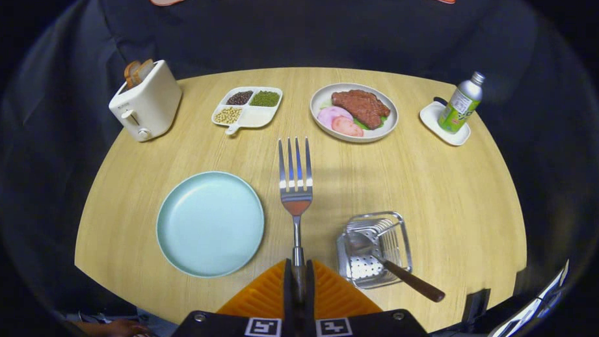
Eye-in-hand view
The distance between the lens and the plate near x=211, y=222 is three hundred forty millimetres.
The toaster near x=146, y=101 appears at a camera distance of three hundred seventy-six millimetres.
In camera coordinates, the fork near x=296, y=203 has a depth of one hundred fifty-eight millimetres.
Out of the surface at x=154, y=61 and the wooden table near x=437, y=193, the one further from the camera is the surface at x=154, y=61.
